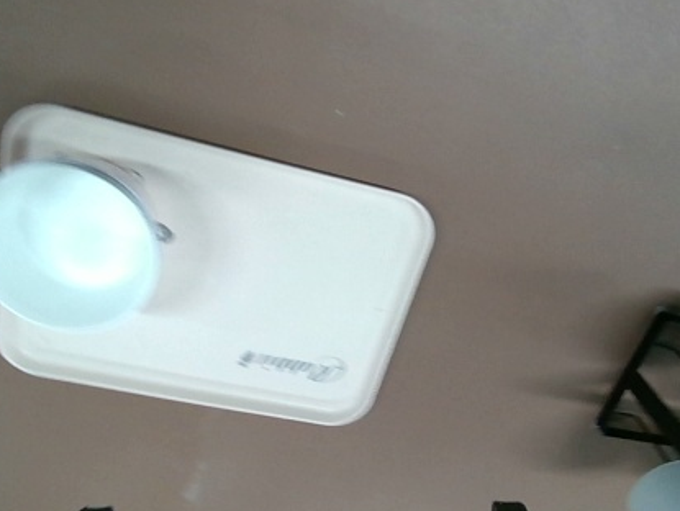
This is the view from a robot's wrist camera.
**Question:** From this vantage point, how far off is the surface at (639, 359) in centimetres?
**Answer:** about 55 centimetres

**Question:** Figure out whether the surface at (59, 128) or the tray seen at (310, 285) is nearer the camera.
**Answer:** the surface at (59, 128)

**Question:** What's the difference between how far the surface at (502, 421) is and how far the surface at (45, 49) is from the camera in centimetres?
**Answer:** about 17 centimetres

